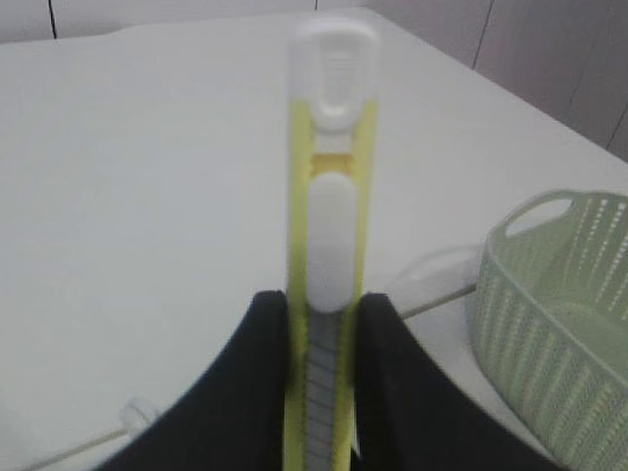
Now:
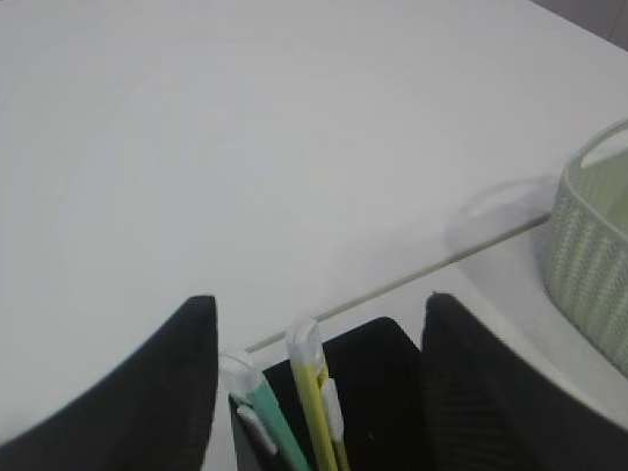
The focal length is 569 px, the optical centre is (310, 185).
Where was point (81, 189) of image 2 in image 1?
[25, 234]
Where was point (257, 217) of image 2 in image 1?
[199, 270]
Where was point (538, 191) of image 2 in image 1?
[475, 258]
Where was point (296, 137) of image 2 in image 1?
[247, 193]
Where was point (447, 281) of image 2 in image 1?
hidden
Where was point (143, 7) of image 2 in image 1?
[111, 60]
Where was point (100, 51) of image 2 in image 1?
[63, 100]
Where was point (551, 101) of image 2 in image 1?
[495, 172]
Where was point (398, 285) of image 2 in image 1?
hidden
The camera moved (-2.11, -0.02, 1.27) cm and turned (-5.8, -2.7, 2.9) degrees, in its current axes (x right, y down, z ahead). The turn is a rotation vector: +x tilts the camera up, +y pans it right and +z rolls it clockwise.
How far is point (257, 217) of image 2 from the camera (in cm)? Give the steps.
Match in image 1: (199, 270)
Lens distortion: small
Corrected for the turn = (199, 270) rotated by (5.8, 2.7, -2.9) degrees = (231, 216)
Parallax in x = 231 - 257 = -26 px
Pixels from centre = 231 - 310 = -79 px
Depth = (focal length · move right - pixels from centre · move ahead) / parallax = (569 · (-2.11) - (-79) · 1.27) / (-26) = (-1200.59 - (-100.33)) / (-26) = -1100.26 / (-26) = 42.3 cm
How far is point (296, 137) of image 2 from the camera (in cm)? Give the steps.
Match in image 1: (247, 193)
Lens distortion: small
Corrected for the turn = (247, 193) rotated by (5.8, 2.7, -2.9) degrees = (273, 138)
Parallax in x = 273 - 296 = -23 px
Pixels from centre = 273 - 310 = -37 px
Depth = (focal length · move right - pixels from centre · move ahead) / parallax = (569 · (-2.11) - (-37) · 1.27) / (-23) = (-1200.59 - (-46.99)) / (-23) = -1153.6 / (-23) = 50.2 cm
